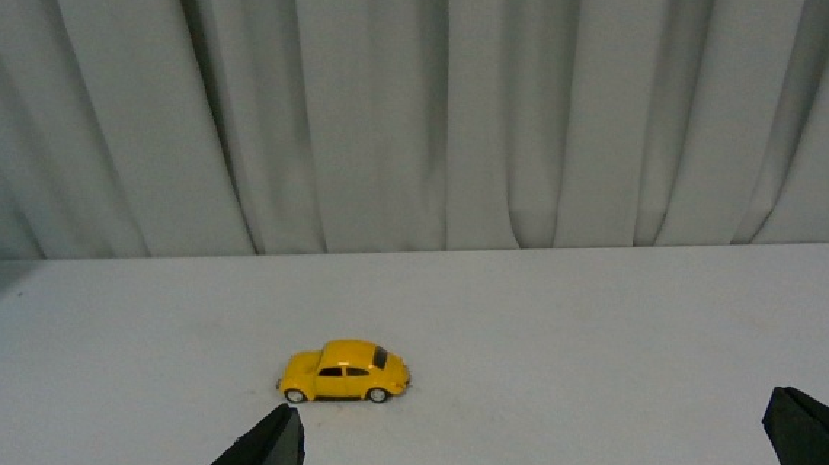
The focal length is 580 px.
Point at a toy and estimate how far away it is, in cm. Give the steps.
Pixel: (351, 369)
Edges: (285, 371), (407, 371)
Size in pixels = 407 - 285 = 122 px
Real size: about 9.8 cm
Distance = focal length * real size / size in pixels = 580 * 9.8 / 122 = 46.6 cm
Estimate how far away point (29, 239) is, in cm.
65.5
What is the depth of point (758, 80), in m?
0.56
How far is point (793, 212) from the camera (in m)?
0.65
